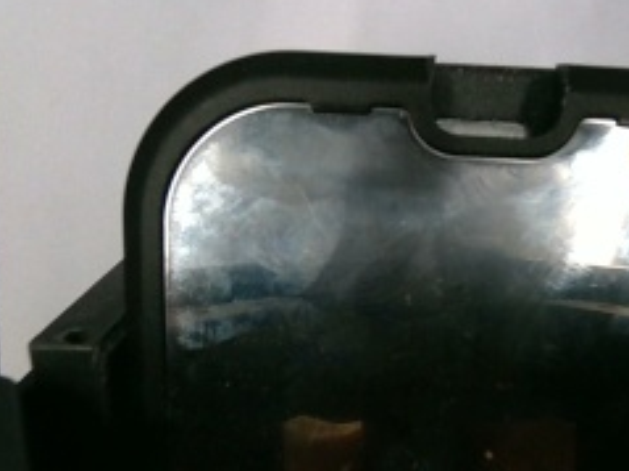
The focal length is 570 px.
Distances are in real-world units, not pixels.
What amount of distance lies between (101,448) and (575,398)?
0.059 meters

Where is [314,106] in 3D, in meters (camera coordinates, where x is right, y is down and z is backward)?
(0.000, -0.015, -0.064)

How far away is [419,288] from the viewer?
0.067m

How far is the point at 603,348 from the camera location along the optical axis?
0.066 meters

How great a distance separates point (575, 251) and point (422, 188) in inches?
0.76

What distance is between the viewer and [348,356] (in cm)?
6.9

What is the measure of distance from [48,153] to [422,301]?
0.127 meters

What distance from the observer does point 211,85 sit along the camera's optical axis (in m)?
0.066

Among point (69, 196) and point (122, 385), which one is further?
point (69, 196)

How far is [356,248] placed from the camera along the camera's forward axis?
0.219ft

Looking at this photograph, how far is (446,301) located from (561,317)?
0.55 inches

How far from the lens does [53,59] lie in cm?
15.4

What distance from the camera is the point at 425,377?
69mm

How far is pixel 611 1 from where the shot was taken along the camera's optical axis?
0.432 feet

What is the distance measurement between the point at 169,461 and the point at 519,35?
0.121 m

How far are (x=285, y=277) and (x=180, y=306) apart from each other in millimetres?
13

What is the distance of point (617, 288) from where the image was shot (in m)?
0.064

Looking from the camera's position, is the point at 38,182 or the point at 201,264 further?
the point at 38,182

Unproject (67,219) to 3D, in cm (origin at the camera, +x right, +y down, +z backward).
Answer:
(-6.5, -0.4, -16.1)

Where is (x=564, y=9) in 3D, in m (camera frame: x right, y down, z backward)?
(0.062, -0.056, -0.134)
